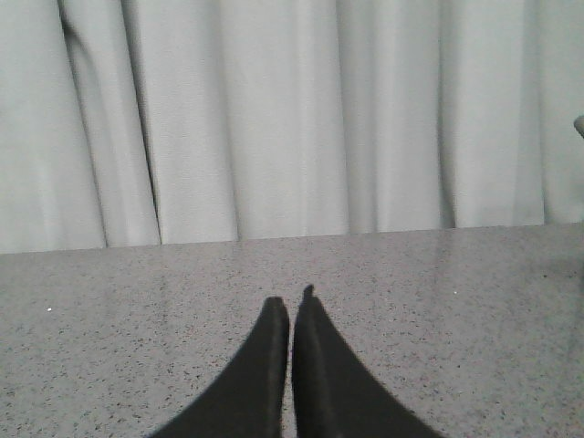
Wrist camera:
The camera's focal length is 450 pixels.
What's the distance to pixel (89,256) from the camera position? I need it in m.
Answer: 0.599 metres
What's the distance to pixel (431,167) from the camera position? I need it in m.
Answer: 0.649 metres
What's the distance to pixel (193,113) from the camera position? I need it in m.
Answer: 0.584 metres
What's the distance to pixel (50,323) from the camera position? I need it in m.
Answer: 0.429 metres
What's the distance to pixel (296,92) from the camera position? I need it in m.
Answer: 0.594 metres
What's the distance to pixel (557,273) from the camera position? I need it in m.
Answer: 0.493 metres
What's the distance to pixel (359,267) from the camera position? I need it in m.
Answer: 0.526 metres
